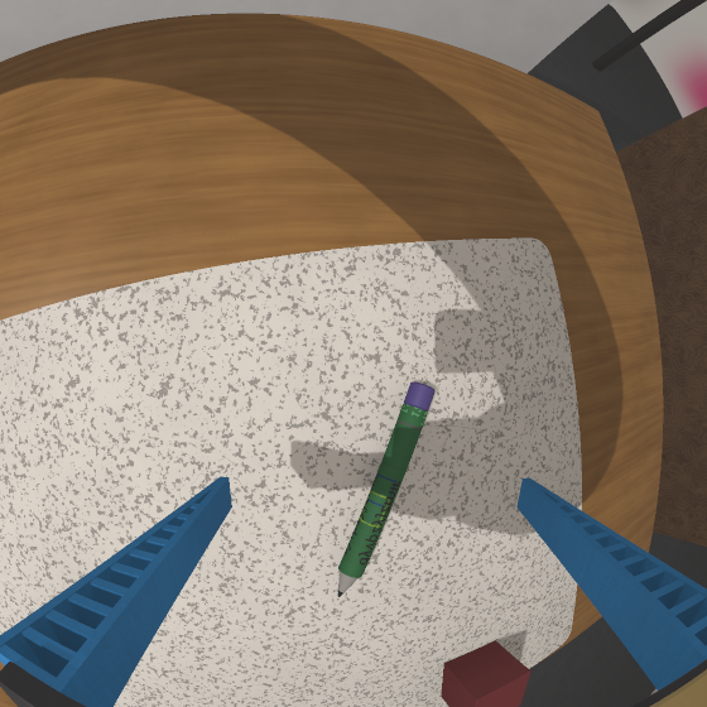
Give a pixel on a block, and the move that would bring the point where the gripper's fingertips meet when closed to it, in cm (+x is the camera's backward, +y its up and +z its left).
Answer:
[485,678], offset (-5.3, -18.8, -8.9)

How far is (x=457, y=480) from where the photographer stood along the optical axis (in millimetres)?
209

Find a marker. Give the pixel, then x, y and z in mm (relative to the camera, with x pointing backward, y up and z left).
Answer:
(385, 484), at (-180, -69, -17)

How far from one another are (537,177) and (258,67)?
0.775ft

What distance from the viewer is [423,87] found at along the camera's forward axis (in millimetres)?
223

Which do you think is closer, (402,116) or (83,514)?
(83,514)

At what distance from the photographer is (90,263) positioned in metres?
0.154

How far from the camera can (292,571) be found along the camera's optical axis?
176 millimetres

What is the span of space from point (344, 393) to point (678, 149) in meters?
0.590

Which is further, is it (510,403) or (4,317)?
(510,403)

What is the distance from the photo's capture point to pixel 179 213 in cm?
17.0

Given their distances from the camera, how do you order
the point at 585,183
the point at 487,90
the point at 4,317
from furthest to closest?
the point at 585,183
the point at 487,90
the point at 4,317

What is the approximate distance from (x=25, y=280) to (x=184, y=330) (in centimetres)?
10.9

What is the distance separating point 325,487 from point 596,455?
0.784 feet

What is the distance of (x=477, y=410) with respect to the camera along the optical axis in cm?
21.5

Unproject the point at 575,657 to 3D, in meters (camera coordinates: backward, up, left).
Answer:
(-1.154, -1.636, -1.194)

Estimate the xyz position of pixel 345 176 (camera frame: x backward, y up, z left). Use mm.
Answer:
(-199, 108, 5)

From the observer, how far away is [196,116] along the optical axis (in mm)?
173

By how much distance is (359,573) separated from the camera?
17.2cm
